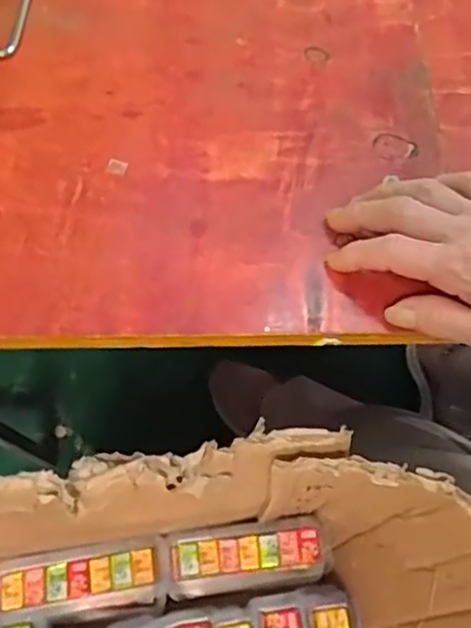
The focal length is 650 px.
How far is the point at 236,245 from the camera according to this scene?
1.243 ft

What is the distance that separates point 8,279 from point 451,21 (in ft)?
1.203

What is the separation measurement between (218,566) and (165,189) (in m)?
0.329

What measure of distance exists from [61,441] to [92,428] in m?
0.059

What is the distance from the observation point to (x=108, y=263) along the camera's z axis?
0.373 m

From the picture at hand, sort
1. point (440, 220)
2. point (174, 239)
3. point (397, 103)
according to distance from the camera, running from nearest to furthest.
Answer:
1. point (440, 220)
2. point (174, 239)
3. point (397, 103)

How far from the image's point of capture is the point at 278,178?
0.400 metres

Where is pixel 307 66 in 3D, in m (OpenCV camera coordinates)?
(0.050, -0.173, 0.441)

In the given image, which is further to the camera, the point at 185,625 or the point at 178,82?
the point at 185,625

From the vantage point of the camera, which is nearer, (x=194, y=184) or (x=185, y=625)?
(x=194, y=184)

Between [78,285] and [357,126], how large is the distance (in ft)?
0.673

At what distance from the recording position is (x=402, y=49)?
44.5cm

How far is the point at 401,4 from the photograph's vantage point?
0.469 m

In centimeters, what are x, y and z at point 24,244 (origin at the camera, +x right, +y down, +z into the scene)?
(-12.1, -4.1, 37.5)

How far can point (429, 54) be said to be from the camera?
450 mm

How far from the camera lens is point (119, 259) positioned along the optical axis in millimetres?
374

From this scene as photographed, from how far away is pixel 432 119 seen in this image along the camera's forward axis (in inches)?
16.56

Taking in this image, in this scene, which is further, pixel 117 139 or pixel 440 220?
pixel 117 139

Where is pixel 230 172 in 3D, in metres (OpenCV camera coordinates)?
(-0.003, -0.089, 0.404)

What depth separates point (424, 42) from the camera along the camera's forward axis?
17.91 inches

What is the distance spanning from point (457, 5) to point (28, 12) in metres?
0.320

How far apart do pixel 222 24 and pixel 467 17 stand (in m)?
0.184

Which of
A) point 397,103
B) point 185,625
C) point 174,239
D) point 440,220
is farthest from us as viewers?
point 185,625
